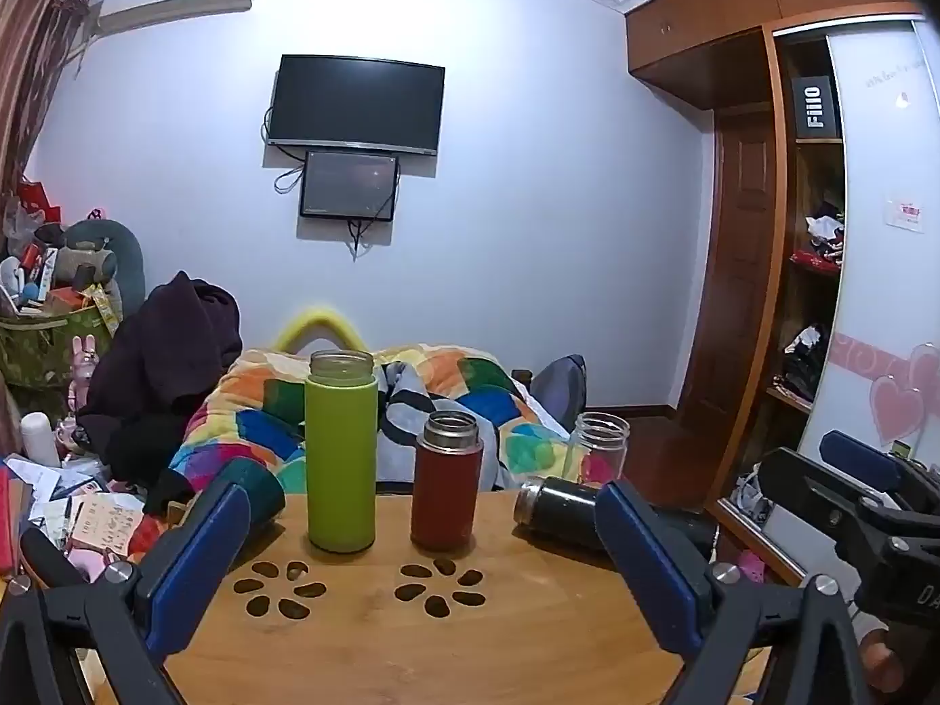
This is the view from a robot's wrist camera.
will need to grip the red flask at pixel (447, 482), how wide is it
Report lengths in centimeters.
Around 5.9 cm across.
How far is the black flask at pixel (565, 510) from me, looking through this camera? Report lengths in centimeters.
Its depth is about 37.4 cm.
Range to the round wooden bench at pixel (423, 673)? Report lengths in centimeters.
About 23.2 cm.
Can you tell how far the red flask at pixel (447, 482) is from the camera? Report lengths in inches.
Maybe 14.2 in.
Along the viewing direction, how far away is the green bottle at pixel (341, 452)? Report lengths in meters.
That's 0.341 m.
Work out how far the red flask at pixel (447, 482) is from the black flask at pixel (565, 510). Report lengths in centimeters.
The distance is about 12.4 cm.
